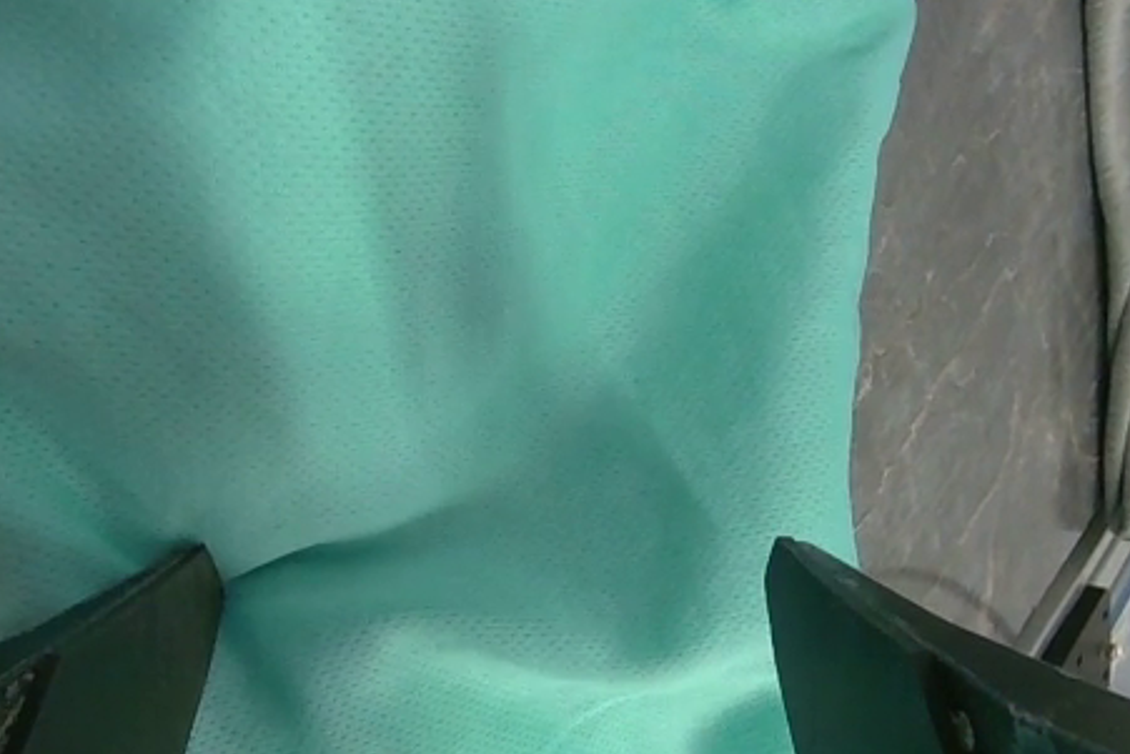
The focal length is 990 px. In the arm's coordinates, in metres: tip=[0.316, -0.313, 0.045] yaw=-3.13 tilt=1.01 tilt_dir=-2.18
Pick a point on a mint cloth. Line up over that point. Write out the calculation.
Mint cloth: at (372, 219)
Spot straight below the gripper: (425, 555)
Offset right in the picture ≈ -0.019 m
Offset up in the picture ≈ 0.051 m
Picture right, in the arm's axes = (cos(yaw), sin(yaw)) = (cos(-3.13), sin(-3.13)) = (-1.000, -0.012)
Picture up, in the arm's axes = (-sin(yaw), cos(yaw)) = (0.012, -1.000)
Move = offset right × picture right + offset up × picture up = -0.019 × (-1.000, -0.012) + 0.051 × (0.012, -1.000) = (0.020, -0.051) m
Goal = tip + move = (0.316, -0.313) + (0.020, -0.051) = (0.336, -0.364) m
Distance to move = √(0.020² + (-0.051)²) = 0.055 m
Lined up before the move (within 0.02 m)? 0.055 ≥ 0.02, so no
